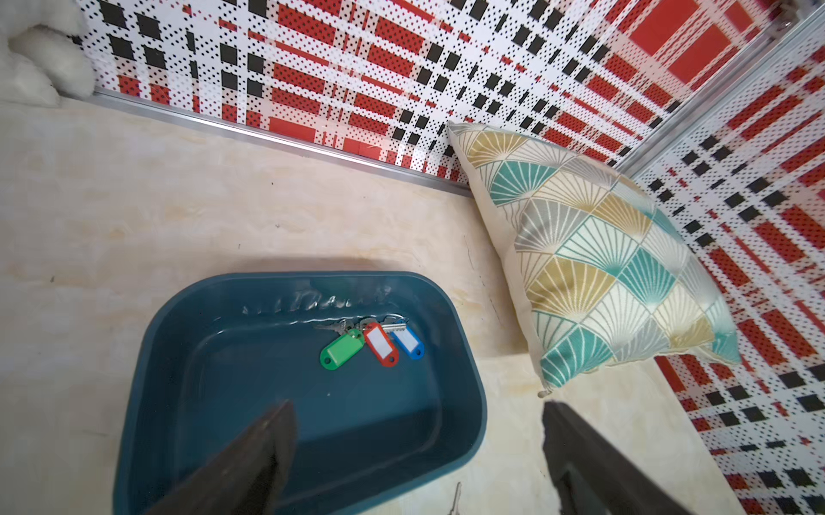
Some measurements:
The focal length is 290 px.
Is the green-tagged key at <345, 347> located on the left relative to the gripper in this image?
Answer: yes
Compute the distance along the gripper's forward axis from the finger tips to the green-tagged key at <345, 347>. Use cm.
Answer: 16 centimeters
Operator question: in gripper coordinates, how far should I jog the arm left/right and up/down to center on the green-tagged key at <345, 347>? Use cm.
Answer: left by 7 centimeters, then down by 12 centimeters
